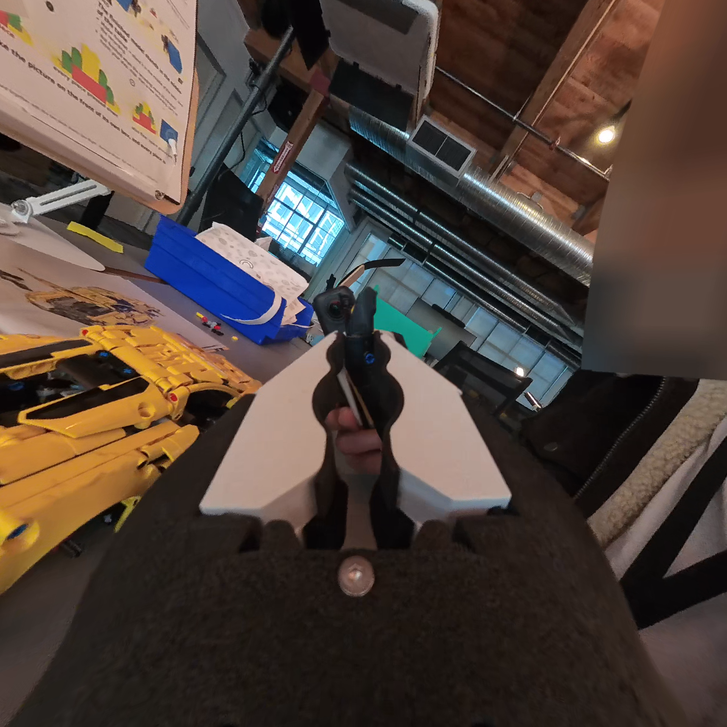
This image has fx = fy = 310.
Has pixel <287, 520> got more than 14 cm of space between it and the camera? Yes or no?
No
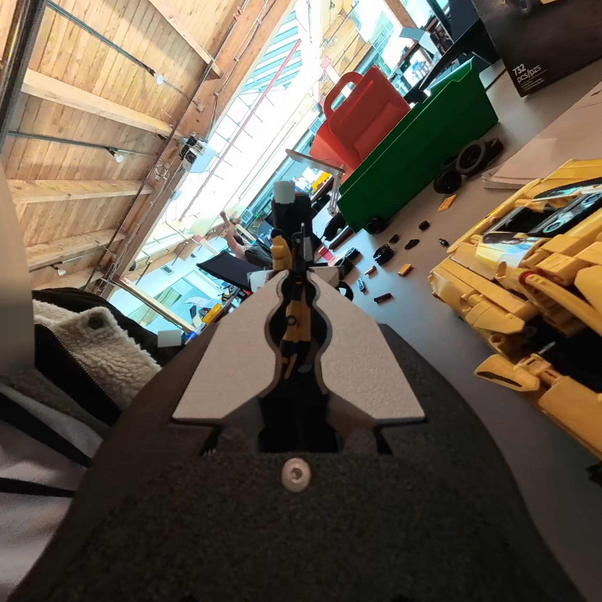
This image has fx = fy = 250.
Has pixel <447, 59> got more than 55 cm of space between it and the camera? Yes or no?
Yes
